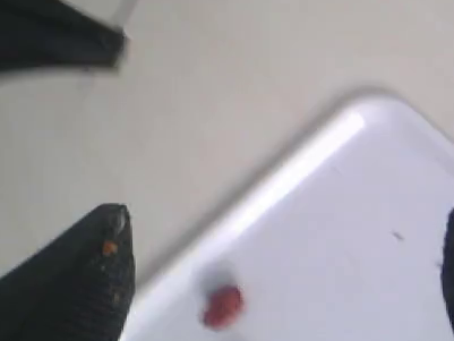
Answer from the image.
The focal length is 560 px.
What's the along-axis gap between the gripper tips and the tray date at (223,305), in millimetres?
The tray date at (223,305) is 166 mm ahead.

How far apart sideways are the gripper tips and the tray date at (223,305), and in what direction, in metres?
Roughly 0.036 m to the left.

